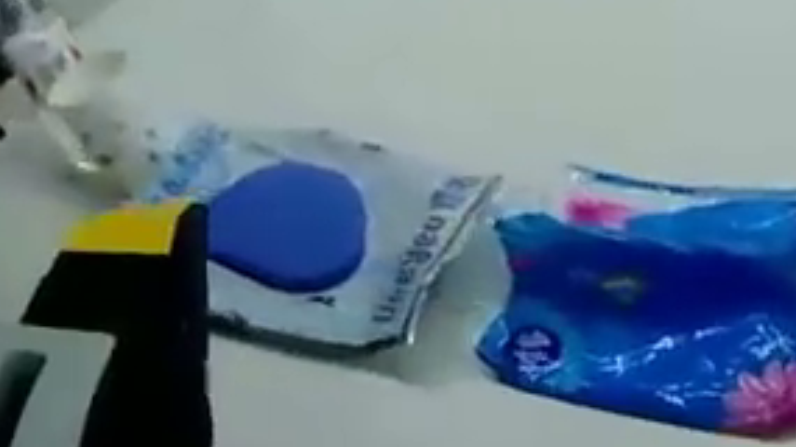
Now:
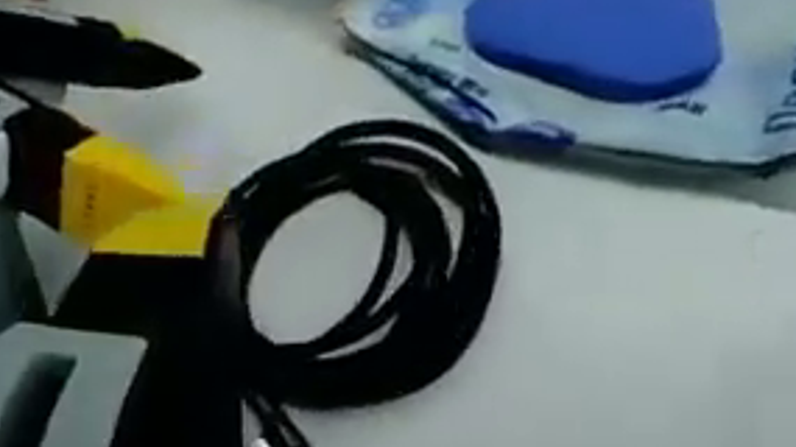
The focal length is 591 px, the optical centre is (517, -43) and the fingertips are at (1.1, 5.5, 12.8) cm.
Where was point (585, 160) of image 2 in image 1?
[260, 337]
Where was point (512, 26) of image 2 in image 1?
[222, 230]
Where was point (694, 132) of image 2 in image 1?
[324, 319]
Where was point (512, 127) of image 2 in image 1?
[211, 312]
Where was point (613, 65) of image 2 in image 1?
[281, 264]
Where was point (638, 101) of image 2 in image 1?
[297, 292]
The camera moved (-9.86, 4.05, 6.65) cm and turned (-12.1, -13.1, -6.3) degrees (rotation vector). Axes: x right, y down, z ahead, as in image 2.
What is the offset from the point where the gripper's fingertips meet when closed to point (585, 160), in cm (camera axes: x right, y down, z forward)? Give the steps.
In image 1: (260, 337)
Lens distortion: too large to triangulate
Estimated depth ≈ 19.3 cm
Right of the camera ≈ 2.3 cm
Down from the camera ≈ 6.9 cm
From the fingertips = (right, down, depth) - fingertips = (2.3, 6.9, 19.3) - (1.1, 5.5, 12.8) = (1.2, 1.4, 6.5) cm
Between the fingers? no
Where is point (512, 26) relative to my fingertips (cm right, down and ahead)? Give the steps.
In image 1: (222, 230)
Lens distortion: too large to triangulate
Estimated depth ≈ 24.5 cm
Right of the camera = (x - centre x) × depth / focal length = (512 - 517) × 24.5 / 591 = -0.2 cm
Down from the camera = (y - centre y) × depth / focal length = (26 - (-43)) × 24.5 / 591 = 2.9 cm
From the fingertips = (right, down, depth) - fingertips = (-0.2, 2.9, 24.5) - (1.1, 5.5, 12.8) = (-1.3, -2.6, 11.7) cm
Between the fingers? no
